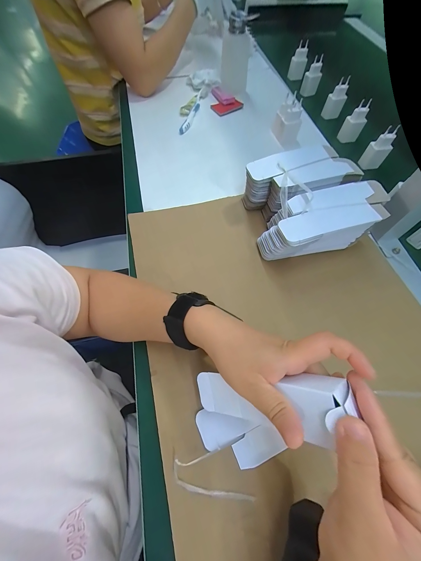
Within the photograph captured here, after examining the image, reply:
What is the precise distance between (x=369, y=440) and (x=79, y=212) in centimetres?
86.4

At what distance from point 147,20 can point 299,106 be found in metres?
0.688

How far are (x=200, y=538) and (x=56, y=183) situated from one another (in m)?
0.806

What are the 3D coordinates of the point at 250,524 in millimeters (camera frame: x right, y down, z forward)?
(40, 242, 222)

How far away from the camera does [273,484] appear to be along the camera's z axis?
0.237 m

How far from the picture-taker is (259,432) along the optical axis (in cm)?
25.6

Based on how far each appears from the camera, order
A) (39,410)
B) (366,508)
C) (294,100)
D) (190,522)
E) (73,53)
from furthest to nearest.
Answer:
(73,53)
(294,100)
(190,522)
(39,410)
(366,508)

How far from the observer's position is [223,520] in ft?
0.733

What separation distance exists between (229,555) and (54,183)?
2.729 ft

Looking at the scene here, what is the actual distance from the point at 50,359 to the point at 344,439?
22.2 cm

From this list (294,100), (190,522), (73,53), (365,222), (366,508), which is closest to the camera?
(366,508)

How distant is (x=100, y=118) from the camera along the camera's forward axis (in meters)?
0.661

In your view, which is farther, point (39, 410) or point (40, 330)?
point (40, 330)

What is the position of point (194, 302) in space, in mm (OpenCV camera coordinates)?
(-17, 23, 232)

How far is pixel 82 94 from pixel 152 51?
0.224 meters

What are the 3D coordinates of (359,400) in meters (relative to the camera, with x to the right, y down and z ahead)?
(0.098, 0.079, 0.148)

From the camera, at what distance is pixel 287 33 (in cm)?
98.1

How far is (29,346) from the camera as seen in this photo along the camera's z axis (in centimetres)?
17.1

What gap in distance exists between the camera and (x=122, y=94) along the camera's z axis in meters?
0.624

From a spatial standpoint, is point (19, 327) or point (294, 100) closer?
point (19, 327)

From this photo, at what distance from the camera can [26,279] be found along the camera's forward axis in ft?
0.632

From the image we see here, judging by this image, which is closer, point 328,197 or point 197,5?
point 328,197

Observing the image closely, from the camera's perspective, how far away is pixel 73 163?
622 mm
